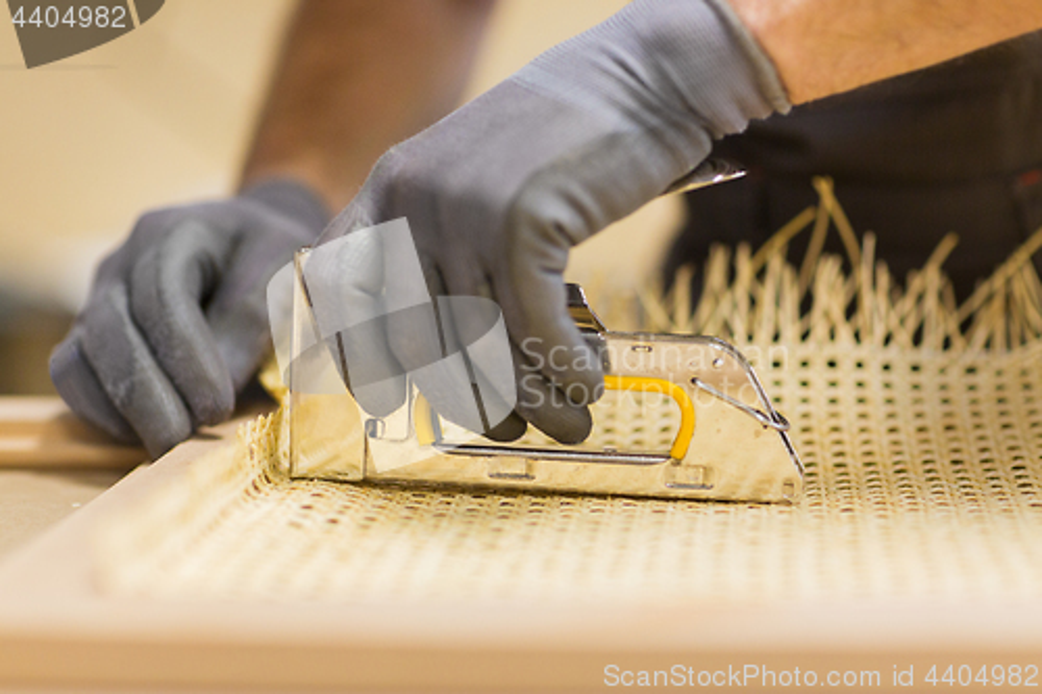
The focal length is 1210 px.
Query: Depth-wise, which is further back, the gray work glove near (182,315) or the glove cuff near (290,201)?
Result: The glove cuff
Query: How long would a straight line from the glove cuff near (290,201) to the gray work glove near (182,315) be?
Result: 7.1 in
